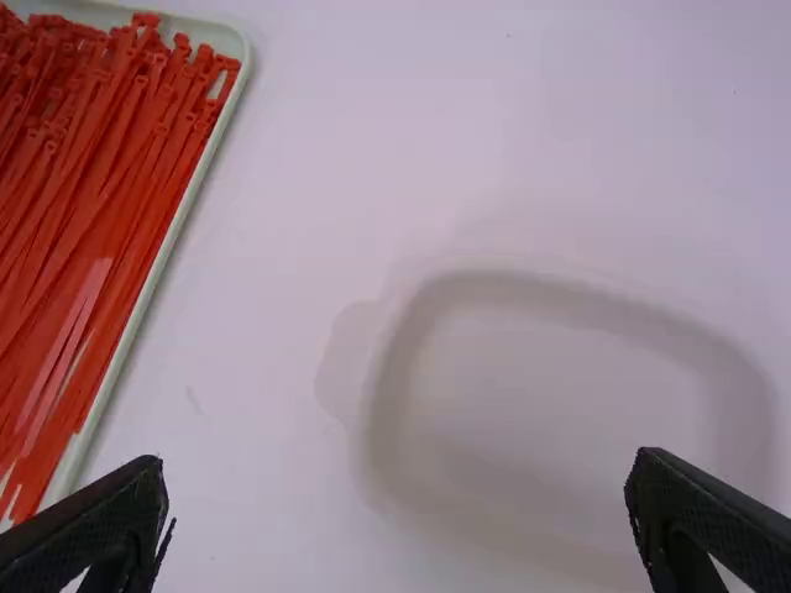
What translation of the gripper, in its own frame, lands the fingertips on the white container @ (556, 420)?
right: 8.5 centimeters / down: 9.8 centimeters / forward: 13.6 centimeters
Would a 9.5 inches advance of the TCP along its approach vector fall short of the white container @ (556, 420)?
no
